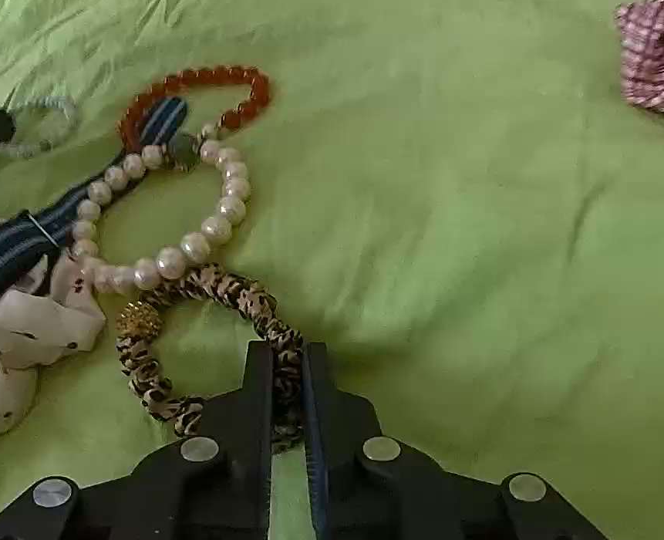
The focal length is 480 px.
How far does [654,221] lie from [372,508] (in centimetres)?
11.7

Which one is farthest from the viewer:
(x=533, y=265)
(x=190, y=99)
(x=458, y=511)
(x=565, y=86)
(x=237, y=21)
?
(x=237, y=21)

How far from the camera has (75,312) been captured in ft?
0.435

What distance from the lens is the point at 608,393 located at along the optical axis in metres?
0.103

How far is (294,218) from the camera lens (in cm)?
14.9

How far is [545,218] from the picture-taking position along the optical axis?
5.11 inches

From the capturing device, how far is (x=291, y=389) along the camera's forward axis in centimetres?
11.5

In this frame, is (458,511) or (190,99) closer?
(458,511)

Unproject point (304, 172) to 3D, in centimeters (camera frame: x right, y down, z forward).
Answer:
(-0.9, -3.3, 15.8)

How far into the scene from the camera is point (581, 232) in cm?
12.5

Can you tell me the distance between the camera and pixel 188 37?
0.217 m

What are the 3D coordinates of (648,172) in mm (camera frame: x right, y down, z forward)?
(105, -29, 128)

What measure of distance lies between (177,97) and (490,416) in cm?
17.8

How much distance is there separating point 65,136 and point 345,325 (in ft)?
0.536

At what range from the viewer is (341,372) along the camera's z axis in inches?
4.80

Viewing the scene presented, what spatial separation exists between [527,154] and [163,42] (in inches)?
7.42

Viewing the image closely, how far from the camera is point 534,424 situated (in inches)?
4.10

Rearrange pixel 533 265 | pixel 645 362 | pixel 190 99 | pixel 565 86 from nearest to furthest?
pixel 645 362, pixel 533 265, pixel 565 86, pixel 190 99

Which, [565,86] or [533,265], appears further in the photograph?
[565,86]

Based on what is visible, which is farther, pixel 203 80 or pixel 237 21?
pixel 237 21

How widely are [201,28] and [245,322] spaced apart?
171 millimetres

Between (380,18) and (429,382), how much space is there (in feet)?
0.538

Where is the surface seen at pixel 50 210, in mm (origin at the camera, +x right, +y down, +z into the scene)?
(-111, -22, 164)
